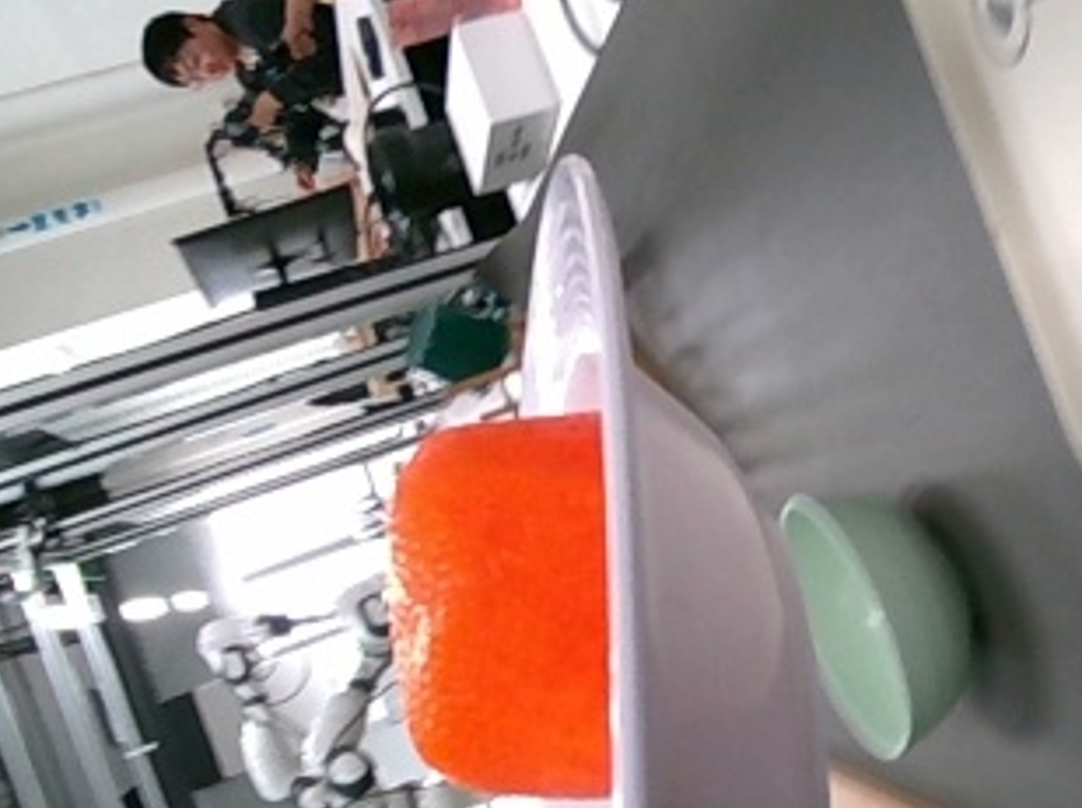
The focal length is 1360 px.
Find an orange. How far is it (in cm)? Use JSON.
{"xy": [498, 592], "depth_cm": 19.5}
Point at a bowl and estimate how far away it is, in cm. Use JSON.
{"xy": [887, 596], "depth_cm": 61.1}
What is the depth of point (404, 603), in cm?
20.5
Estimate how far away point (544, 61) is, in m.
1.102
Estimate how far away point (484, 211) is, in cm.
137.8
